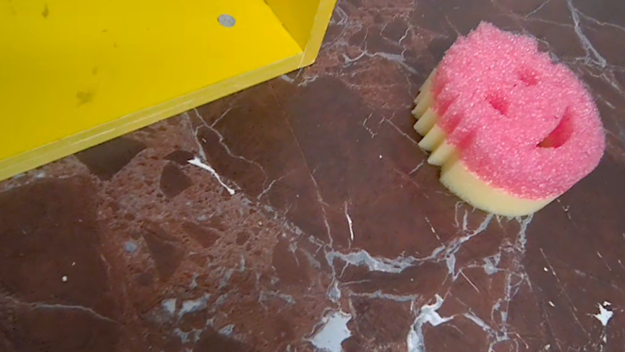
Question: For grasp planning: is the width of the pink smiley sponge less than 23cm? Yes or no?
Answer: Yes.

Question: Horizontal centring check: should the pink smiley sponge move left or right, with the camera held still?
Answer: Left.

